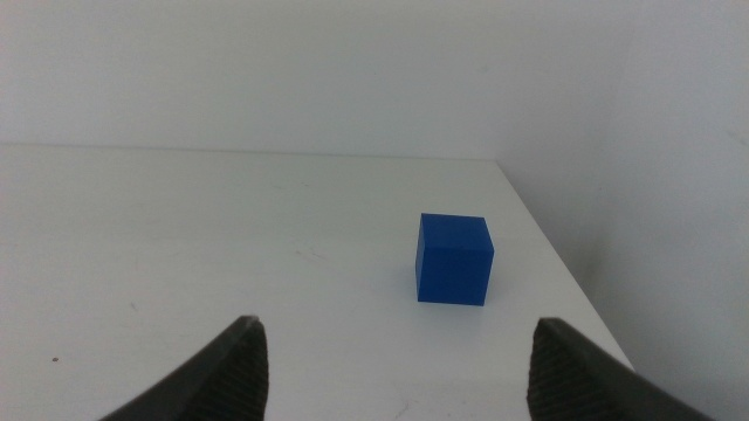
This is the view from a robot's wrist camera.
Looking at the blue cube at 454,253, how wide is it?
Approximately 2.0 inches.
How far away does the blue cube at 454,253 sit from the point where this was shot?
Approximately 14.5 inches.
